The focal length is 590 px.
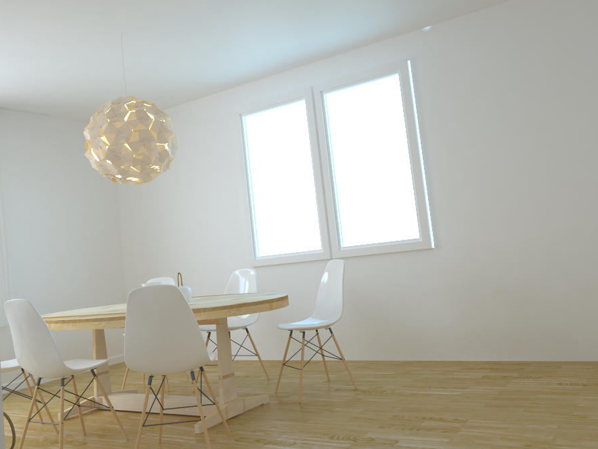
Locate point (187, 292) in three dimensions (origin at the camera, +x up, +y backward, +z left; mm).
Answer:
(-463, -4154, 770)

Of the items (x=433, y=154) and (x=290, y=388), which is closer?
(x=290, y=388)

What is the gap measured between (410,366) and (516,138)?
1.94 metres

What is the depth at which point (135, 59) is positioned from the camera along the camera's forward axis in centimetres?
486

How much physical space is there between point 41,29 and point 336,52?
2.40 metres

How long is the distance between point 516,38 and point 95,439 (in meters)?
4.00

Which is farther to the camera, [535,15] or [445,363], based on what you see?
[445,363]

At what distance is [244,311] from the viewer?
3.50 m

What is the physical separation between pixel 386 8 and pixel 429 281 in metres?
2.17

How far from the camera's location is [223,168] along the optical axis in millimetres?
6058

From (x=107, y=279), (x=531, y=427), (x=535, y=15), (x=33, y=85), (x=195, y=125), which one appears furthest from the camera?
(x=107, y=279)

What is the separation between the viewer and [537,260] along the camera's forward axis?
4357 mm

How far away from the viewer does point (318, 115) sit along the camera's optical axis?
5.34 metres

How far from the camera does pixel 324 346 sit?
17.8ft

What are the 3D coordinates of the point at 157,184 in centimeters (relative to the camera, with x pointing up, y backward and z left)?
(44, -660, 156)

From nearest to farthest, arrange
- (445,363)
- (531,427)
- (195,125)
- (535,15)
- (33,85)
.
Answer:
1. (531,427)
2. (535,15)
3. (445,363)
4. (33,85)
5. (195,125)

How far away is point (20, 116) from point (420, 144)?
13.3 feet

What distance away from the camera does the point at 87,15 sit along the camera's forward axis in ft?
12.9

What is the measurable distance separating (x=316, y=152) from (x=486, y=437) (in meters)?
3.07

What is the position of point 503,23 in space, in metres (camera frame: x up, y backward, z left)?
(1.54, -4.44, -1.57)

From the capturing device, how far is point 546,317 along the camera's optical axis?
4.34 metres

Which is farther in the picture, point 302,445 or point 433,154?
point 433,154

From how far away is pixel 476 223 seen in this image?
4610 millimetres
